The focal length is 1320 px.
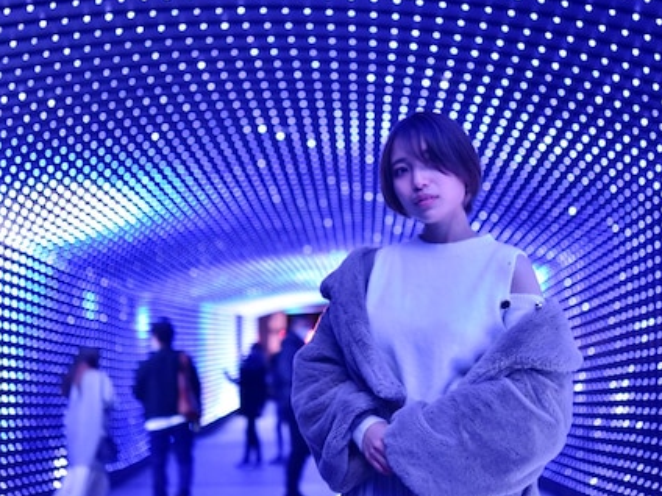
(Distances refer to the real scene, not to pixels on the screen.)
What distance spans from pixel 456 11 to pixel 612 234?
433 centimetres

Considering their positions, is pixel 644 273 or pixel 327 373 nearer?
pixel 327 373

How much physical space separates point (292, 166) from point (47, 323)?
4.06 m

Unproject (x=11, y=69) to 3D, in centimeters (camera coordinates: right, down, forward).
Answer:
(-282, -158, 1170)

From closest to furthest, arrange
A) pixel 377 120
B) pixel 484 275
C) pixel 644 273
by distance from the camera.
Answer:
pixel 484 275, pixel 644 273, pixel 377 120

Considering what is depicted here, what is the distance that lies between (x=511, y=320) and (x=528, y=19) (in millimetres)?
8477

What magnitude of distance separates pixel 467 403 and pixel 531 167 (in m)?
13.1

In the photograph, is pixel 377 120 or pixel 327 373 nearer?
pixel 327 373

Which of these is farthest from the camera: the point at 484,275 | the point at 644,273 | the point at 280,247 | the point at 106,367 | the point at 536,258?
the point at 280,247

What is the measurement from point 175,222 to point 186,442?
889 cm

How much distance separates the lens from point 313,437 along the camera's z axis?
2.78 m

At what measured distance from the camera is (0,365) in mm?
14728

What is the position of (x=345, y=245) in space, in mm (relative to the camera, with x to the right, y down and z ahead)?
(337, -54, 29926)

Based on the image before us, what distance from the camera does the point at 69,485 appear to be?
47.3 feet

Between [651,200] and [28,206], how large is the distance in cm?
735

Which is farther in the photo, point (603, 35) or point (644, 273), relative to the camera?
point (644, 273)

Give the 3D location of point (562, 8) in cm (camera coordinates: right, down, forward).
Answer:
(183, -189, 1034)

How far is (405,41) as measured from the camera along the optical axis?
40.0 feet

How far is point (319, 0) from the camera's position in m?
11.1

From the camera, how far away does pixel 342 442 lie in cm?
268

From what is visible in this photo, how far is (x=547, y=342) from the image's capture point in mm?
2621

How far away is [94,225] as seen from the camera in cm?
1871

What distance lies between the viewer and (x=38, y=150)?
14.2 m
